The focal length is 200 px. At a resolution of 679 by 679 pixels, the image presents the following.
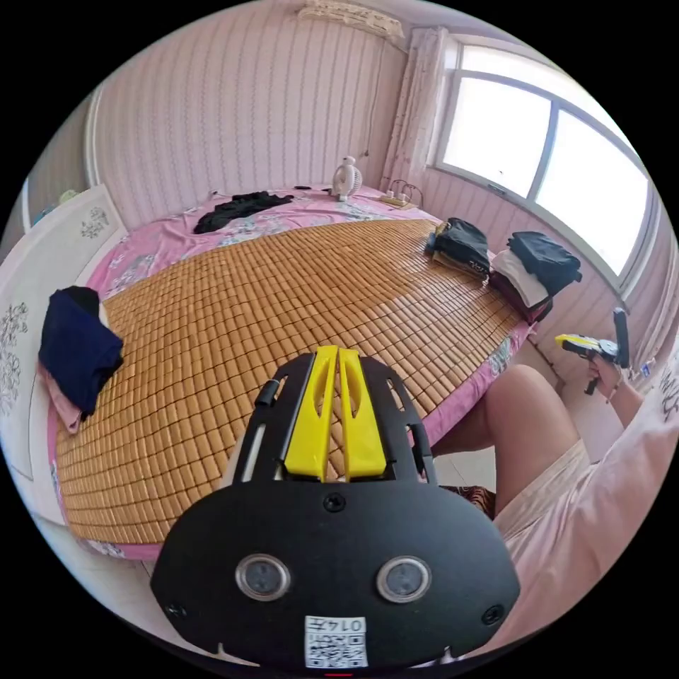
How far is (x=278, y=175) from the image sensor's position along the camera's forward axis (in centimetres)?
150.4

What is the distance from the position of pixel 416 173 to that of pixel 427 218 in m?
1.093

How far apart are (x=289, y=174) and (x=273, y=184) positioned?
0.201m

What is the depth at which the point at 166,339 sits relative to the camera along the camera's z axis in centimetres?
43.0

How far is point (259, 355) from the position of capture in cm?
44.1

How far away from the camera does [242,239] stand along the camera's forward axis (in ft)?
2.657

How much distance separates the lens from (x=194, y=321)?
47.8 centimetres

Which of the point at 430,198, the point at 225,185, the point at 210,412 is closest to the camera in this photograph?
the point at 210,412

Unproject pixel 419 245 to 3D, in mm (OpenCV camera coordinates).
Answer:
(405, -528, 924)

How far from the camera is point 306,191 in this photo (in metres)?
1.426

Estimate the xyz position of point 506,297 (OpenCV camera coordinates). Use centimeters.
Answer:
(75.9, -22.7, 71.8)

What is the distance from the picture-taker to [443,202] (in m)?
1.710

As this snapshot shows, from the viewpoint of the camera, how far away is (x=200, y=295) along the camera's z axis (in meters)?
0.545

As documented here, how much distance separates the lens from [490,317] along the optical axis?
2.074 feet

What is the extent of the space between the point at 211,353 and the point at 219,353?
0.025 m

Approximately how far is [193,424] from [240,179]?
2.140 metres

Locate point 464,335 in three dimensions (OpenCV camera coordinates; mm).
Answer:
(382, -34, 554)

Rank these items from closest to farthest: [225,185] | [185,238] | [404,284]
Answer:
[404,284], [185,238], [225,185]

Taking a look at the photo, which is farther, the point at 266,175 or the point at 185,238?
the point at 266,175

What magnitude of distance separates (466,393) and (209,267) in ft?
3.159

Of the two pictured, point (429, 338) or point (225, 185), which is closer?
point (429, 338)

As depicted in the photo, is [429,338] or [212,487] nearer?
[212,487]

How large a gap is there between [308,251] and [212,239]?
55.0 centimetres
